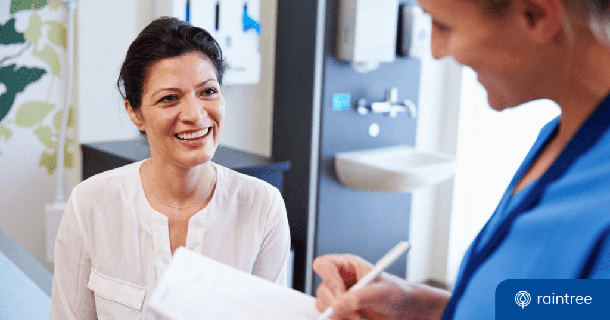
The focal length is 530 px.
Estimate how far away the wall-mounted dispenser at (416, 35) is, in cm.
260.5
